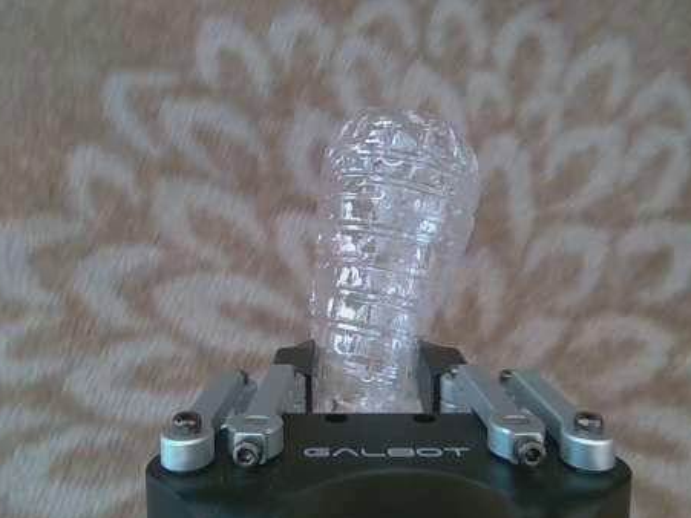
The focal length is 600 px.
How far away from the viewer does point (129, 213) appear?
0.936ft

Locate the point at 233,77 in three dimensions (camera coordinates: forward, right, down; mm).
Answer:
(314, -60, -97)

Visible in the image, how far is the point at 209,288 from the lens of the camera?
0.279 meters

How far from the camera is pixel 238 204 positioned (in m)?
0.290

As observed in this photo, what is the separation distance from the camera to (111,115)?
0.992ft

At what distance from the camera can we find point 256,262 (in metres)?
0.284

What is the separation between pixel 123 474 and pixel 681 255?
0.283 m

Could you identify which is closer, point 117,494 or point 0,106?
point 117,494

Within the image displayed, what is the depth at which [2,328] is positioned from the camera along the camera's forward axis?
0.876 ft

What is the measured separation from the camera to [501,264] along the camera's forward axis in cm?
29.5

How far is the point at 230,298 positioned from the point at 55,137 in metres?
0.125

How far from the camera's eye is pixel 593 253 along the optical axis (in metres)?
0.300

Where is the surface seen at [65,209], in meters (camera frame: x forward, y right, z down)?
(0.285, -0.135, -0.024)

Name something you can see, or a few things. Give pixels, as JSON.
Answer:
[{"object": "clear bottle", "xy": [389, 262]}]

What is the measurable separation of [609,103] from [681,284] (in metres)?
0.105

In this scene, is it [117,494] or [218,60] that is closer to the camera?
[117,494]

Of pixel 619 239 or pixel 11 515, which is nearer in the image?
pixel 11 515

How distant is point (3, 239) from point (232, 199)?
109 millimetres
